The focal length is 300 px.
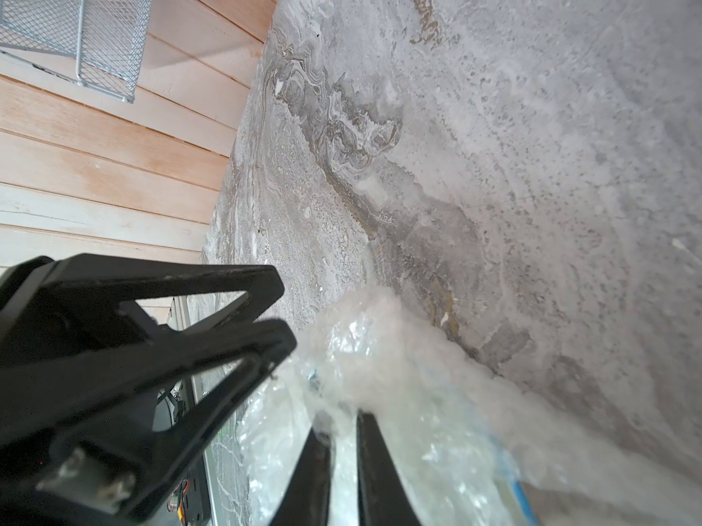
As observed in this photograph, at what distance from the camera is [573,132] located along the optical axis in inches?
4.78

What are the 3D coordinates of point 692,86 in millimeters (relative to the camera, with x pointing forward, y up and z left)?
(98, 54, -112)

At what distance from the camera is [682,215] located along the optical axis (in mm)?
97

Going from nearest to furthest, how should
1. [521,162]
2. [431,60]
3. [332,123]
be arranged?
[521,162] < [431,60] < [332,123]

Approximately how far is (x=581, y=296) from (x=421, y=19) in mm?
181

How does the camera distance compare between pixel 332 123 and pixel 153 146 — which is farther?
pixel 153 146

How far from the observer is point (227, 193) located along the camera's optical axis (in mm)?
451

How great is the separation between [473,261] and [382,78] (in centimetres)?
14.5

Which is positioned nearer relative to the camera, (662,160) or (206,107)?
(662,160)

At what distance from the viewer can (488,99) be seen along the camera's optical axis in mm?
151

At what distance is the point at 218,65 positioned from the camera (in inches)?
17.60

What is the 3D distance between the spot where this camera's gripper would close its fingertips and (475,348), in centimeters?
7.8

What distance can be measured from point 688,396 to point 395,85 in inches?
7.92

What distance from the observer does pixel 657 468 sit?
97 mm

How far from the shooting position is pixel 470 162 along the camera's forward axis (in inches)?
6.09

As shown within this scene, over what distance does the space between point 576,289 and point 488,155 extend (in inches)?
2.76

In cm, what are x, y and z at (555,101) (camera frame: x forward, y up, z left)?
(12.8, 6.5, -8.8)

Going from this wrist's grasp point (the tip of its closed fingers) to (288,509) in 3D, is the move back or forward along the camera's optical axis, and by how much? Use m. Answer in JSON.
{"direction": "back", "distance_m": 0.036}

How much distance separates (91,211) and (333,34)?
482 mm

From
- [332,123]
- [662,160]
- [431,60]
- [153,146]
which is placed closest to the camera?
[662,160]

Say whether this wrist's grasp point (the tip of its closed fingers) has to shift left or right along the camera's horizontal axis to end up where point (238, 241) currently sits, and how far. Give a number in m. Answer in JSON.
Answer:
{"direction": "left", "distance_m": 0.151}

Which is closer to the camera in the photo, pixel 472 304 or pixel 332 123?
pixel 472 304

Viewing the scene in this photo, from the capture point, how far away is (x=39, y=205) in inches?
17.51

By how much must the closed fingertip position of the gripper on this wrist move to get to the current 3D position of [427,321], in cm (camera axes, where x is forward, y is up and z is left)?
(7.0, 1.9, -4.3)

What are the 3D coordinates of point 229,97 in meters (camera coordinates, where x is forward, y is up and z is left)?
(0.479, 0.255, 0.201)

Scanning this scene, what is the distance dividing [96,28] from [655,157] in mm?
502

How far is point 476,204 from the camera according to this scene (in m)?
0.15
